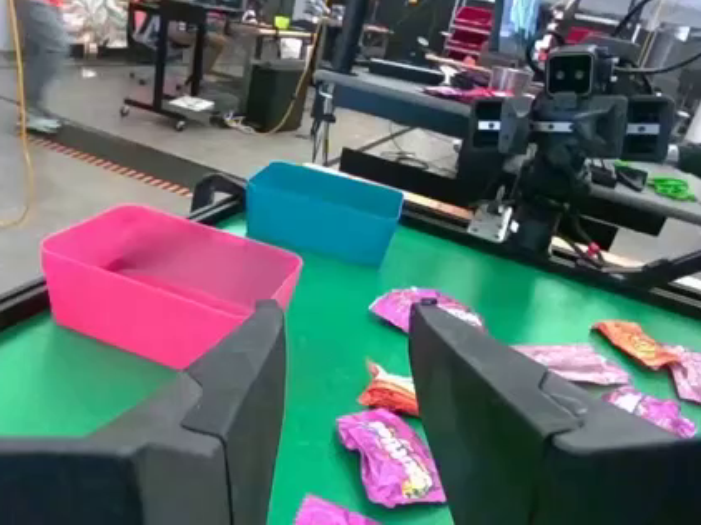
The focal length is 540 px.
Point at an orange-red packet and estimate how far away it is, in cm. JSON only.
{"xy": [625, 334], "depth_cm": 56.6}
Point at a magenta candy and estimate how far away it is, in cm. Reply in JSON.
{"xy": [401, 477], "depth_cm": 33.4}
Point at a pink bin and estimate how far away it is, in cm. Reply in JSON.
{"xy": [135, 301], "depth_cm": 38.8}
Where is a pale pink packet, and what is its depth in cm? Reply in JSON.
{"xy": [573, 361], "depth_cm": 50.9}
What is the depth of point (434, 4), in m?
4.925
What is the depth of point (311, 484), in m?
0.332
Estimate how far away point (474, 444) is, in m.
0.076
